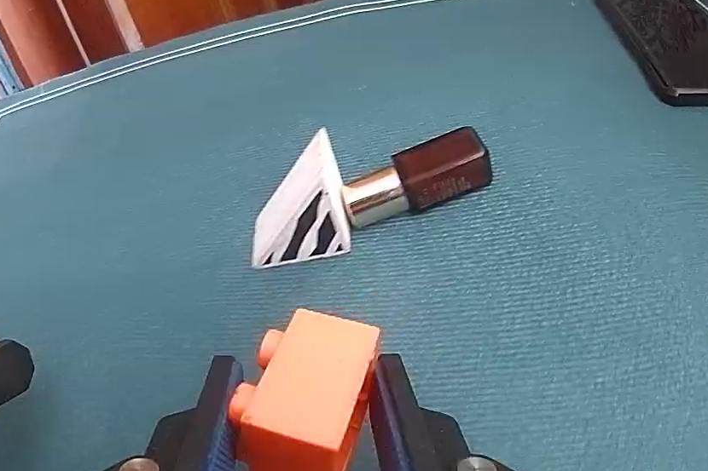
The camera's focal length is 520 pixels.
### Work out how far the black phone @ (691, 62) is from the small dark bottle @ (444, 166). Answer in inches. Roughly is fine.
7 inches

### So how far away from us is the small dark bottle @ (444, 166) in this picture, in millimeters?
193 millimeters

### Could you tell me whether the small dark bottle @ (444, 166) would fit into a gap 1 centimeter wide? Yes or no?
No

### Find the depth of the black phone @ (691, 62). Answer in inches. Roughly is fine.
9 inches

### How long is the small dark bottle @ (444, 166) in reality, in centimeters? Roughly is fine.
6 centimeters

